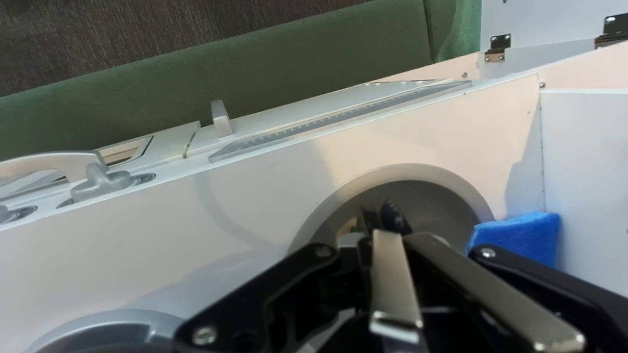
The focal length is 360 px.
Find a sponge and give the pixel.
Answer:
(520, 235)

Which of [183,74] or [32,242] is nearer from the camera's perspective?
[32,242]

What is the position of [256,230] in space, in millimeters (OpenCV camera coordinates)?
(-35, 30, 212)

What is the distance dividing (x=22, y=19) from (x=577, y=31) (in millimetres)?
1097

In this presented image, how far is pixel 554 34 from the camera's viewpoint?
503 millimetres

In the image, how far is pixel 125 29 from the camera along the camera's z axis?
0.890 m

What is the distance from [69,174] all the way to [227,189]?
164 mm

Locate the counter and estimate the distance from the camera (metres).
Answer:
[274,191], 0.208 metres

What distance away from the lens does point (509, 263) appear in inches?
4.57

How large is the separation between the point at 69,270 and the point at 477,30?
70.0 centimetres

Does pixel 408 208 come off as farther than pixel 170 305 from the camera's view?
Yes

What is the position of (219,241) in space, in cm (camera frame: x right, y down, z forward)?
(-5.6, 3.6, 20.8)

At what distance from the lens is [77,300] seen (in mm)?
194

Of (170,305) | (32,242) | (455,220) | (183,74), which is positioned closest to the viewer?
(32,242)

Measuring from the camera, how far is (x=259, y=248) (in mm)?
215

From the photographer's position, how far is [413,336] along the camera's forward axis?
70 mm

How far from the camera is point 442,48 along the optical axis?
2.183 feet

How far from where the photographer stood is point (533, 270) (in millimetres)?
112

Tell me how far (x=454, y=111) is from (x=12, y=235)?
9.90 inches

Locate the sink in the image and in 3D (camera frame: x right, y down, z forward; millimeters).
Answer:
[441, 206], at (91, 20, 260)
